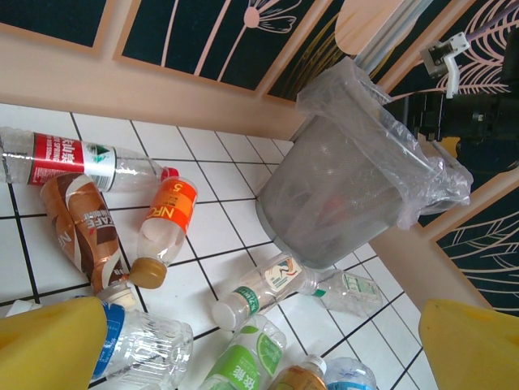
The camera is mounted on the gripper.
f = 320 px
**Question:** Does the TCP fall short of the barcode after 5 inches along its heading?
**Answer:** yes

**Question:** Does the TCP fall short of the beige-labelled bottle at (303,377) after 3 inches along its heading?
**Answer:** yes

**Question:** Is the gripper currently to the right of the beige-labelled bottle at (303,377), so that it must move left?
**Answer:** no

**Question:** In the end effector frame, what up/down move lines me up with the beige-labelled bottle at (303,377) in inches? Round it.
**Answer:** 11 inches down

